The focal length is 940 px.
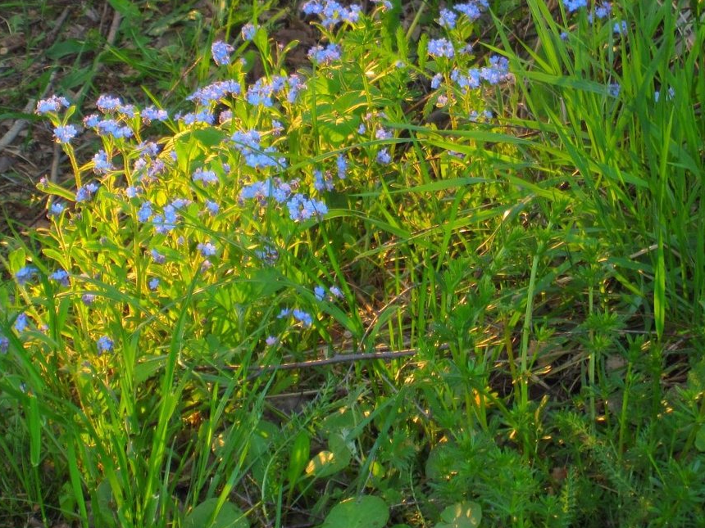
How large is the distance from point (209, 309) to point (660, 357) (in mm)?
1063

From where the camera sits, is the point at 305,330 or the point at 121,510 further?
the point at 305,330

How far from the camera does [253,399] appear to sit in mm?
2198

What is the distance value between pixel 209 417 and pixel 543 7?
1.30 metres

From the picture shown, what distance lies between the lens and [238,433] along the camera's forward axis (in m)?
1.95

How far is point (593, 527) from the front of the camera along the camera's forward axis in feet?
5.76

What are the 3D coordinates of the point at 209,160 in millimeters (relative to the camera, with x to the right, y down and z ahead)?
(-364, -263, 2374)

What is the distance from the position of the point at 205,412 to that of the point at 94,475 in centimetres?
43

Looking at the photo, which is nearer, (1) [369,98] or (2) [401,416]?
(2) [401,416]

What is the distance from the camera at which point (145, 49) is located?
12.9 feet

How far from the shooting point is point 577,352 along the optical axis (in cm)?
213

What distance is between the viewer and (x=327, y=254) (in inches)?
102

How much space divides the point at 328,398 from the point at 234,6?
7.54 ft

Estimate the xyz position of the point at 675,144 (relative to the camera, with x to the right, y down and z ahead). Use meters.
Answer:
(0.70, -0.26, 2.04)

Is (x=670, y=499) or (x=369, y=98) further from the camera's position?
(x=369, y=98)

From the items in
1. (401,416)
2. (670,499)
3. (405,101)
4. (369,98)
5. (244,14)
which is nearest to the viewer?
(670,499)

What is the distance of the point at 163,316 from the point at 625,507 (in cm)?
121

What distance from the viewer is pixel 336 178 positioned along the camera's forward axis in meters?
2.66

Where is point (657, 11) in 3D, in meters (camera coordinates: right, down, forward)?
(0.73, -0.60, 2.22)

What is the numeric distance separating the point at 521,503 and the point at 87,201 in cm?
158

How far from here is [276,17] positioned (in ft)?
12.0

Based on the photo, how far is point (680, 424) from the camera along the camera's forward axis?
1.63m

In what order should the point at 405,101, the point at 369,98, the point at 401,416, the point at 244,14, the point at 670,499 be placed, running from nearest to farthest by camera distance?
the point at 670,499 < the point at 401,416 < the point at 369,98 < the point at 405,101 < the point at 244,14
